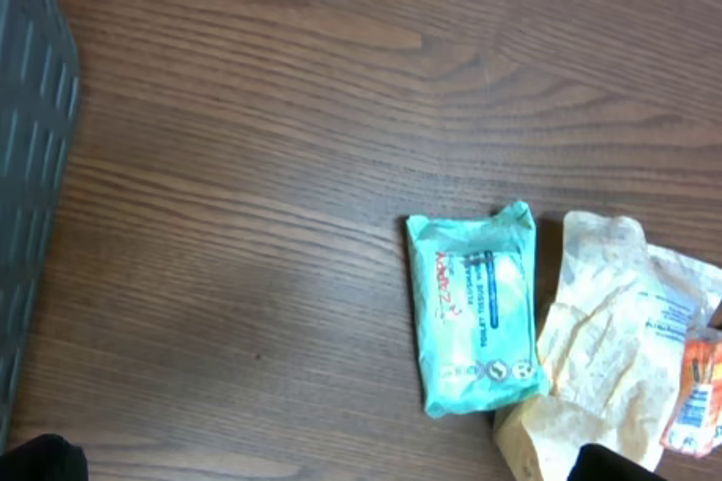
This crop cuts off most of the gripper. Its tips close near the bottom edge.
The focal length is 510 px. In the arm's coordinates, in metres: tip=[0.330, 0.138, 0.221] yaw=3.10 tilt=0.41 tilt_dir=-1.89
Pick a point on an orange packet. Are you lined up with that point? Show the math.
Orange packet: pixel (714, 347)
Going straight down, the gripper lands at: (277, 315)
Error right in the image ≈ 0.262 m
Error up in the image ≈ -0.014 m
Image right, in the arm's axes = (cos(yaw), sin(yaw)) = (cos(3.10), sin(3.10)) = (-0.999, 0.042)
Image up, in the arm's axes = (-sin(yaw), cos(yaw)) = (-0.042, -0.999)
Move = error right × image right + error up × image up = 0.262 × (-0.999, 0.042) + (-0.014) × (-0.042, -0.999) = (-0.261, 0.025) m
Goal = tip + move = (0.330, 0.138) + (-0.261, 0.025) = (0.069, 0.163) m
Distance to move = √((-0.261)² + 0.025²) = 0.262 m
Lined up (within 0.02 m)? 0.262 ≥ 0.02, so no
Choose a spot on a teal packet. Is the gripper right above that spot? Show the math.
Teal packet: pixel (472, 254)
Going straight down, the gripper lands at: (277, 315)
Error right in the image ≈ 0.113 m
Error up in the image ≈ 0.040 m
Image right, in the arm's axes = (cos(yaw), sin(yaw)) = (cos(3.10), sin(3.10)) = (-0.999, 0.042)
Image up, in the arm's axes = (-sin(yaw), cos(yaw)) = (-0.042, -0.999)
Move = error right × image right + error up × image up = 0.113 × (-0.999, 0.042) + 0.040 × (-0.042, -0.999) = (-0.115, -0.035) m
Goal = tip + move = (0.330, 0.138) + (-0.115, -0.035) = (0.215, 0.103) m
Distance to move = √((-0.115)² + (-0.035)²) = 0.120 m
Lined up (within 0.02 m)? 0.120 ≥ 0.02, so no
